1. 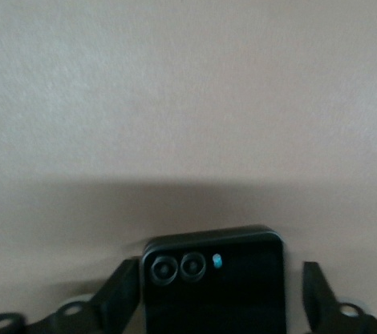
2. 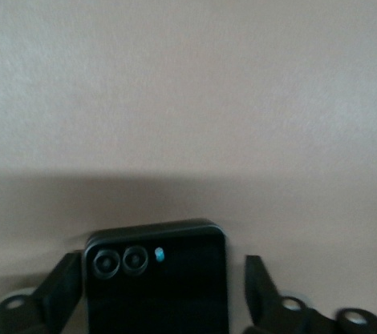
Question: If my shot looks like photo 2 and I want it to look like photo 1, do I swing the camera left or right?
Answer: left

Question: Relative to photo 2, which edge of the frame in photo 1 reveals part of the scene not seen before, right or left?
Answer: left

